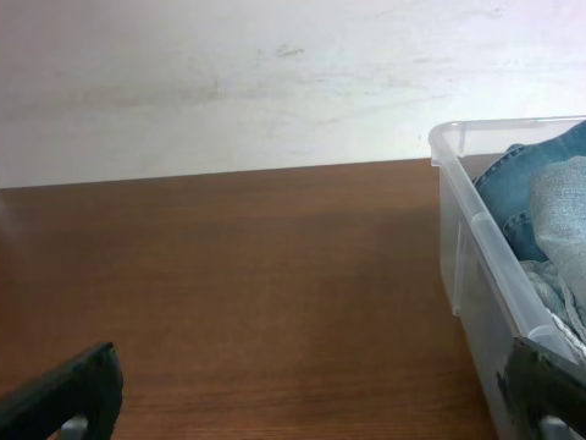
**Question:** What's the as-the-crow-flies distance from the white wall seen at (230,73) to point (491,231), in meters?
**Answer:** approx. 0.473m

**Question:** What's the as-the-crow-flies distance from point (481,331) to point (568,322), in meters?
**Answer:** approx. 0.111m

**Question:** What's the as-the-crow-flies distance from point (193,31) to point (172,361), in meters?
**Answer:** approx. 0.435m

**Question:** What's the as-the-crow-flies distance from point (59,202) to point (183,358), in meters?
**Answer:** approx. 0.418m

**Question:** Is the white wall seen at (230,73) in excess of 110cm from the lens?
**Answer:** no

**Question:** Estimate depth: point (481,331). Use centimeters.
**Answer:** approx. 25.5cm

